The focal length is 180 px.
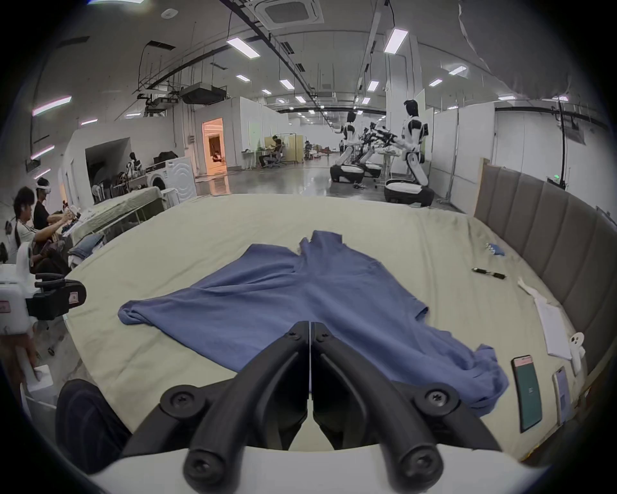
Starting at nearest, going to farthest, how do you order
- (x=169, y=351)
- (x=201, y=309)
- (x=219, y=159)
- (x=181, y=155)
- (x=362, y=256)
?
(x=169, y=351) < (x=201, y=309) < (x=362, y=256) < (x=181, y=155) < (x=219, y=159)

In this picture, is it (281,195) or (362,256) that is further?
(281,195)

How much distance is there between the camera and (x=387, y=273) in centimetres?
38.4

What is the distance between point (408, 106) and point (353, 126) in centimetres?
150.4

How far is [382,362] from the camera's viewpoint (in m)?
0.215

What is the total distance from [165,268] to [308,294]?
417mm

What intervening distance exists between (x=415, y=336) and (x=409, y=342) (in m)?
0.015

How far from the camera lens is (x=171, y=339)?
23.7 centimetres

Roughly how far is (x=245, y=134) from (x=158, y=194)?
600.6 centimetres

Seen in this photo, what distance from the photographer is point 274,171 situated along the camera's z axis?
579.1 centimetres

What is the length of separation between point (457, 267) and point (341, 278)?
362 millimetres

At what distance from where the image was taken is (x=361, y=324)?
266mm

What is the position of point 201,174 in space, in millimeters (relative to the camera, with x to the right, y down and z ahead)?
(-4610, -3148, 6607)

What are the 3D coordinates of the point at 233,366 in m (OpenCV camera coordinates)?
(-0.108, 0.172, 0.213)

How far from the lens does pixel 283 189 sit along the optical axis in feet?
11.273

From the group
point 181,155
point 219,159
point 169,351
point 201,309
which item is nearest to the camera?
point 169,351

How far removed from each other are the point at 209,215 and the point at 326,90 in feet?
28.584

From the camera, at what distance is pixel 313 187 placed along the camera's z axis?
3477 mm

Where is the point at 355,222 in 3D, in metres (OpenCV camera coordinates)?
(0.179, -0.095, 0.677)

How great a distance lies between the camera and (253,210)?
80.5cm

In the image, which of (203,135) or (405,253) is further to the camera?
(203,135)

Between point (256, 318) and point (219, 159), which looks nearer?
point (256, 318)

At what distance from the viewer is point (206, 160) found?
6.402m
